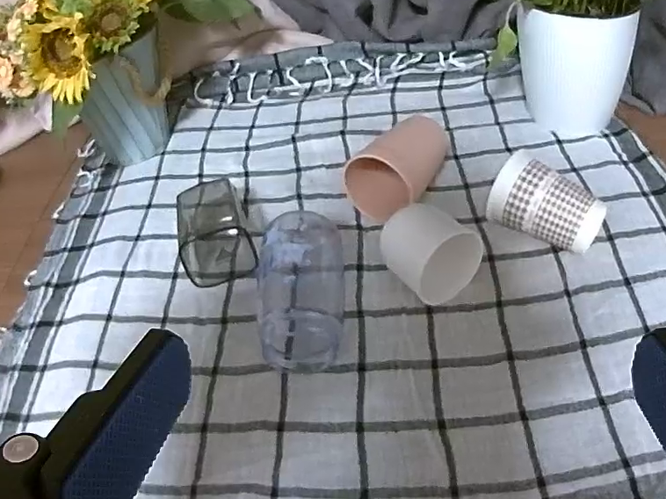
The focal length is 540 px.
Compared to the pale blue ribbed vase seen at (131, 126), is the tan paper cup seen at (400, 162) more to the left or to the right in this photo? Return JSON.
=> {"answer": "right"}
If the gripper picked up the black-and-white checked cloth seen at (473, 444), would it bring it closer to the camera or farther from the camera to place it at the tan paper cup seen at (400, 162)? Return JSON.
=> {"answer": "farther"}
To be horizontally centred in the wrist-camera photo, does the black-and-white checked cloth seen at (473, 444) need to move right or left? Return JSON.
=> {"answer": "left"}
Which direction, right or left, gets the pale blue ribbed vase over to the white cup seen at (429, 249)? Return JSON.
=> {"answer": "right"}
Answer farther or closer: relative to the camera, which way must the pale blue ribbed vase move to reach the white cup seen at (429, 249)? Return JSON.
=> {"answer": "closer"}
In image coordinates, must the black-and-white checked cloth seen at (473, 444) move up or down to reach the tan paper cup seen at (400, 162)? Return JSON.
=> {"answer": "up"}
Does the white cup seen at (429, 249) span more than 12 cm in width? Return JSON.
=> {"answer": false}
